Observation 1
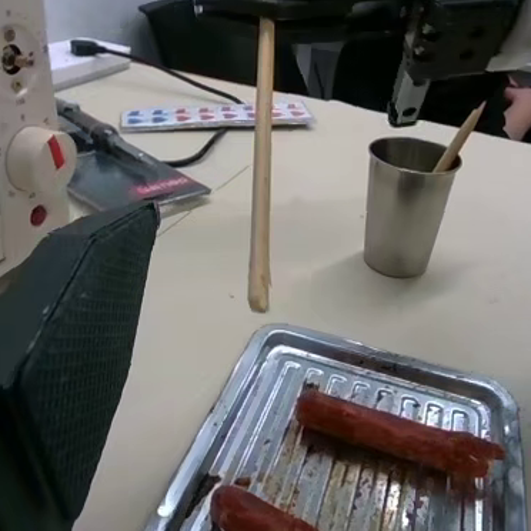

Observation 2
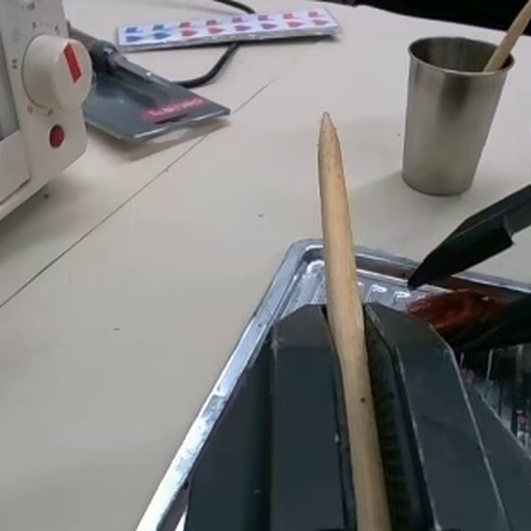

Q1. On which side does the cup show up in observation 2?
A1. Right.

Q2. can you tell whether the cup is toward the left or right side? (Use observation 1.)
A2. Right.

